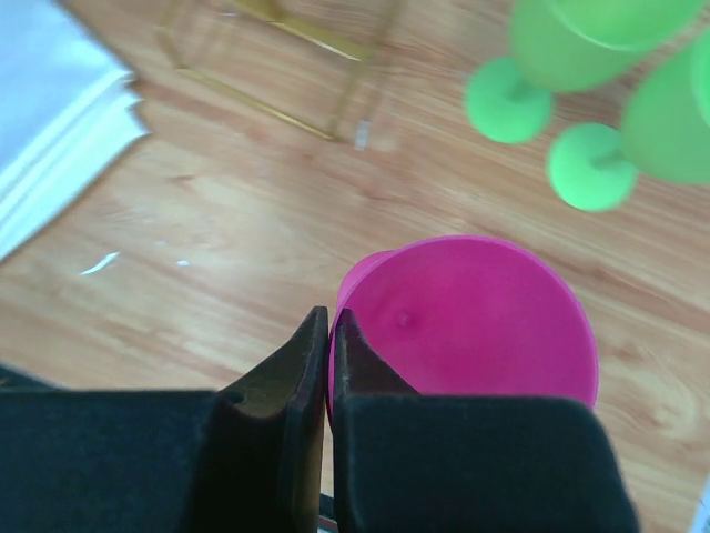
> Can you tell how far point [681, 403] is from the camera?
14.1 in
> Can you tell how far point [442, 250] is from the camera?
6.0 in
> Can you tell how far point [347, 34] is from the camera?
14.5 in
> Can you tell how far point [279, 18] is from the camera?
12.5 in
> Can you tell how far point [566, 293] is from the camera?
5.4 in
